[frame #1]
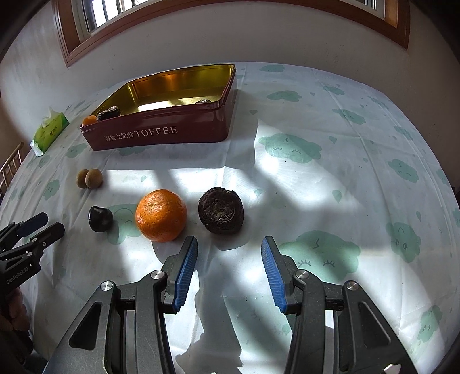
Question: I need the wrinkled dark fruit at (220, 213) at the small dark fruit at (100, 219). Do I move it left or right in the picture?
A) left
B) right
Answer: A)

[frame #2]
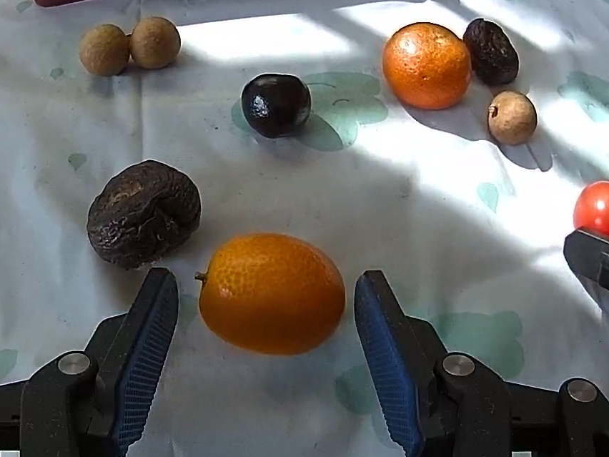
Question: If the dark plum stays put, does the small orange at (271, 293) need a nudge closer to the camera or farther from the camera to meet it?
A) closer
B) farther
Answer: B)

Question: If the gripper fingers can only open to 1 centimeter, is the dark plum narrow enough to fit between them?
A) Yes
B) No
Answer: B)

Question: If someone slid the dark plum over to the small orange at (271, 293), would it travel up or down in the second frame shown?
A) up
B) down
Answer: B)

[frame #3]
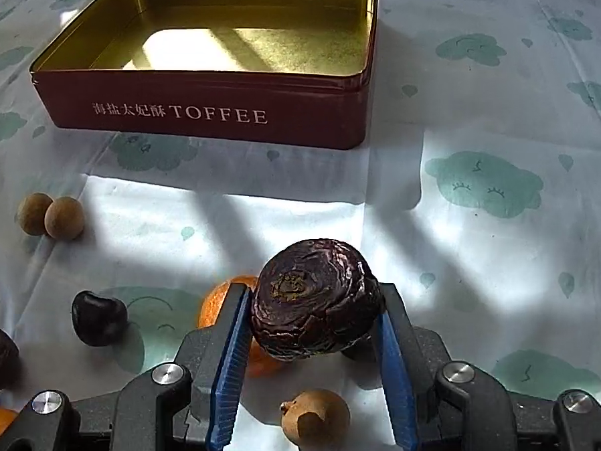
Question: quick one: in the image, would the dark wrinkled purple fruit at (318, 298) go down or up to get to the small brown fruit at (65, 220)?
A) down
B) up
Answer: B)

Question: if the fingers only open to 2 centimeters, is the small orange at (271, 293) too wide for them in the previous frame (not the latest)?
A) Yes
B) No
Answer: A)

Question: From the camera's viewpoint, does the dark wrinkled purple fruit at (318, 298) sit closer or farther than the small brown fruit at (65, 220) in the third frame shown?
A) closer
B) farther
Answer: A)

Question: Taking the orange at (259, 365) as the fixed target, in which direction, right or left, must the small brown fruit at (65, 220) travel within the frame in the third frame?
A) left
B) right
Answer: B)

